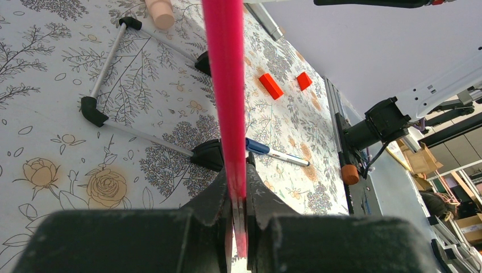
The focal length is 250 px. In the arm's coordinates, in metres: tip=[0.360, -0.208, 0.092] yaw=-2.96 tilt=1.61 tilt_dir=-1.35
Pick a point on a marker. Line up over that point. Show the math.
Marker: pixel (255, 147)
Going straight down, the gripper lands at: (172, 217)
Error right in the picture ≈ 0.088 m
Error up in the picture ≈ 0.117 m
Picture right, in the arm's axes = (cos(yaw), sin(yaw)) = (cos(-2.96), sin(-2.96)) = (-0.984, -0.181)
Picture up, in the arm's axes = (-sin(yaw), cos(yaw)) = (0.181, -0.984)
Move = error right · picture right + error up · picture up = 0.088 · (-0.984, -0.181) + 0.117 · (0.181, -0.984) = (-0.065, -0.131) m
Goal = tip + move = (0.360, -0.208) + (-0.065, -0.131) = (0.295, -0.339) m
Length of the move = √((-0.065)² + (-0.131)²) = 0.146 m
Already lined up (within 0.02 m)? 0.146 ≥ 0.02, so no
